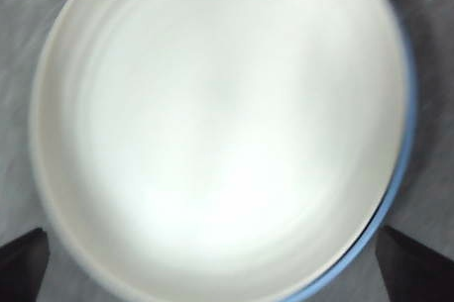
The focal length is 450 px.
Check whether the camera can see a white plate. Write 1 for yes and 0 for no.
1

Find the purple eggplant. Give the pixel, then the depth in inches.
purple eggplant not visible

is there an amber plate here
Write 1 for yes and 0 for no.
0

